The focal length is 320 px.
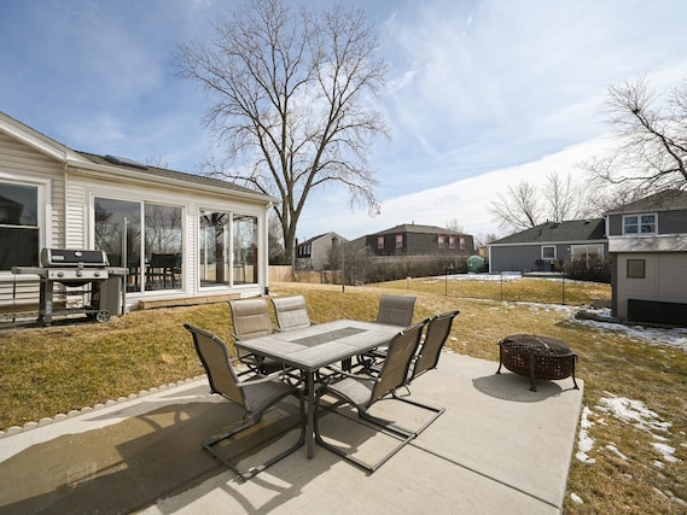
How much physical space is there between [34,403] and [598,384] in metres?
7.15

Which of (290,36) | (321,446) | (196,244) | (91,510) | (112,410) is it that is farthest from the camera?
(290,36)

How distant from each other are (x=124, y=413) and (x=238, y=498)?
200 cm

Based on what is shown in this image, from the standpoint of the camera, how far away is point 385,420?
324 cm

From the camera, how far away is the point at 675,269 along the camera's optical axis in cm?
921

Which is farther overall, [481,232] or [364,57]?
[481,232]

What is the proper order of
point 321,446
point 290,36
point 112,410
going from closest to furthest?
point 321,446 → point 112,410 → point 290,36

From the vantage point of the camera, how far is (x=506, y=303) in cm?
1260

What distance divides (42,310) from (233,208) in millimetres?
4550

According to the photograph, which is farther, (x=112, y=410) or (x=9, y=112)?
(x=9, y=112)

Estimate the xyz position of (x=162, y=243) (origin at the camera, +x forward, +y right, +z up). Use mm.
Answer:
(7269, -4277, 341)

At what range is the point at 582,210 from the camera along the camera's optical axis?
1268 inches

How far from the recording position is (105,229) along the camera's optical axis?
649 centimetres

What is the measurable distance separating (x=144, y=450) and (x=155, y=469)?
342 millimetres

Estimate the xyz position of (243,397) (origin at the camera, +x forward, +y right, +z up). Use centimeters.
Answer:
(246, -79, -110)

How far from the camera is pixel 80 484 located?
7.22ft

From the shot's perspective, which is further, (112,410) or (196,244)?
(196,244)

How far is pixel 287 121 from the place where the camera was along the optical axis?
20206mm

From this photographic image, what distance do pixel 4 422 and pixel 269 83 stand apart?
20.7 metres

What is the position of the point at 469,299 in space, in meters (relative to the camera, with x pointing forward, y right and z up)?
(13.31, 5.13, -1.74)

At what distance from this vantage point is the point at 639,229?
20933mm

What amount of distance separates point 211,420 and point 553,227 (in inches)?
1212

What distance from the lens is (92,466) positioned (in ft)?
7.89
